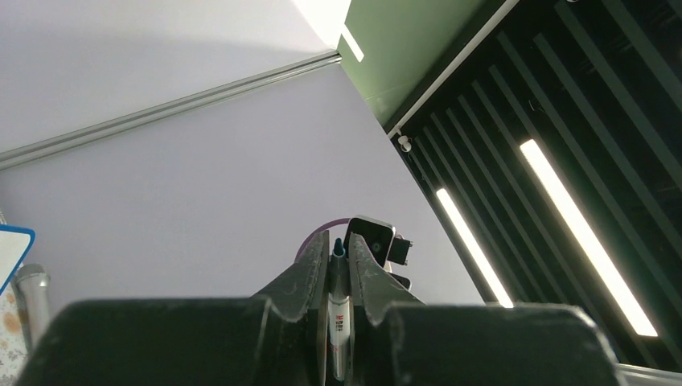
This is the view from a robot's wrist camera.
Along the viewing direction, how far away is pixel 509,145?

308.6 centimetres

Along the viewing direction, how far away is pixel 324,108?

105.0 centimetres

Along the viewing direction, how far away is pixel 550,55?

249.0 centimetres

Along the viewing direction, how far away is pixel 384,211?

100.4 centimetres

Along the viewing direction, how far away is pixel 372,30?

226.1 centimetres

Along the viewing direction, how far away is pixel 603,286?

276.6 centimetres

